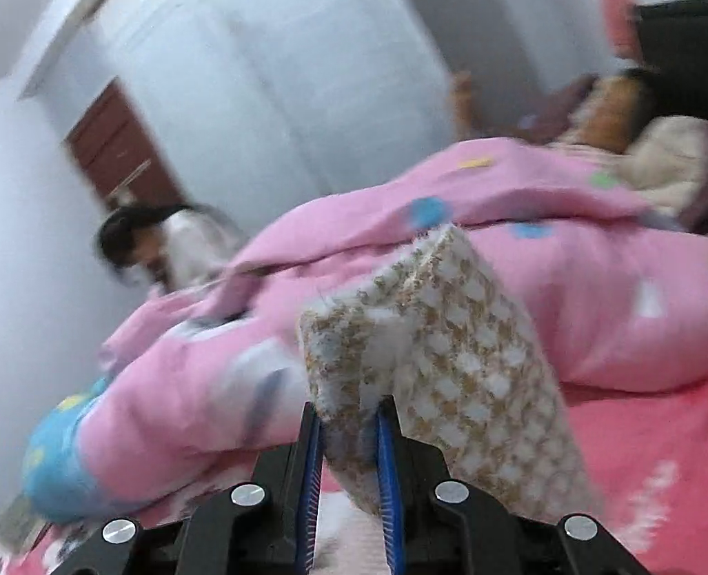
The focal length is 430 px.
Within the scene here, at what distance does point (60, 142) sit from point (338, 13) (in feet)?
7.319

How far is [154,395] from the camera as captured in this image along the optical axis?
0.659 m

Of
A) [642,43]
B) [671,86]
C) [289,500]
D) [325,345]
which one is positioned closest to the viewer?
[289,500]

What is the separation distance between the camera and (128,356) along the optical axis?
0.859 m

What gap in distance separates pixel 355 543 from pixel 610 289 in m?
0.417

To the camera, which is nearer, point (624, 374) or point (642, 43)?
point (624, 374)

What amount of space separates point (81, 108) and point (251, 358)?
9.187 ft

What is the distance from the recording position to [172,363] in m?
0.688

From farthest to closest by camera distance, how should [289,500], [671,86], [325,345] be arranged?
[671,86]
[325,345]
[289,500]

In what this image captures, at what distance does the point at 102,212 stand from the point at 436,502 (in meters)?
3.313

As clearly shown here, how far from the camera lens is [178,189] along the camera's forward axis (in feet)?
8.104

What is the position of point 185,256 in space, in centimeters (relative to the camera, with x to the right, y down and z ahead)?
(-57.2, -11.1, 136.7)

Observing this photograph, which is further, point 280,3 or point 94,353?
point 94,353

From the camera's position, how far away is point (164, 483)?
2.333 feet

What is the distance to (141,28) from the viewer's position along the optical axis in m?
1.947

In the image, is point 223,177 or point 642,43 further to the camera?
point 223,177

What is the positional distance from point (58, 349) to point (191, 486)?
2.040 meters

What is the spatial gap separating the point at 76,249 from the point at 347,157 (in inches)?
76.21

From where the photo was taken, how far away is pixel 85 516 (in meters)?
0.762

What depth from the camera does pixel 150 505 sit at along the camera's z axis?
2.431ft

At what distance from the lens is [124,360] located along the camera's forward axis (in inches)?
33.92

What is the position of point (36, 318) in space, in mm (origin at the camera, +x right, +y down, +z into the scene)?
(-1932, 159, 2061)

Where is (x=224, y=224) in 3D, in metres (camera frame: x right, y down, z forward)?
(-0.467, -0.231, 1.477)
